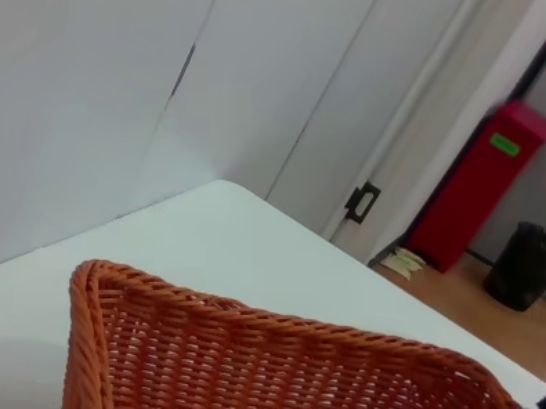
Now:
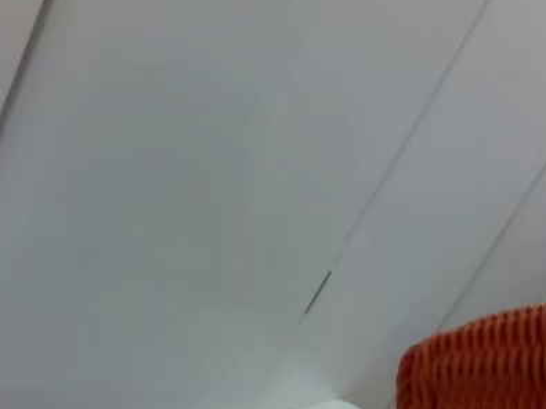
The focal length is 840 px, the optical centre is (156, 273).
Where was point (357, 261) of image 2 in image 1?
[213, 33]
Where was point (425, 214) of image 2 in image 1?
out of view
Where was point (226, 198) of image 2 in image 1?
out of view
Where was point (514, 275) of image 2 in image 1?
[393, 31]
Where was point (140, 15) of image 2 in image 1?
out of view
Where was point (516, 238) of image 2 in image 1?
out of view
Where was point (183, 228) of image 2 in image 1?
out of view
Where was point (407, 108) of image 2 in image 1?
out of view
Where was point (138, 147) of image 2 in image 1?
out of view
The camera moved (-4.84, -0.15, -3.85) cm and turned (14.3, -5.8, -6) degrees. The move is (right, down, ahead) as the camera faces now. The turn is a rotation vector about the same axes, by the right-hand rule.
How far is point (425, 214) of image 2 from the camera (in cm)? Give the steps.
In image 1: out of view, so can't triangulate
Estimated depth ~ 81.7 cm
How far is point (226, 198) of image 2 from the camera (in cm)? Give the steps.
In image 1: out of view, so can't triangulate
Estimated depth ~ 52.1 cm
